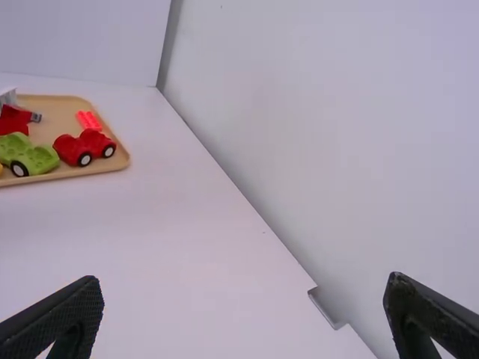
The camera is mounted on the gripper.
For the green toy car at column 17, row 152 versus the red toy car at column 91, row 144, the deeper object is the red toy car.
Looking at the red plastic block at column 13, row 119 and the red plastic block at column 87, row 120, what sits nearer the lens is the red plastic block at column 13, row 119.
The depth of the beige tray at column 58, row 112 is 59cm.
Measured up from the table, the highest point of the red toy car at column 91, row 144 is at 3cm.
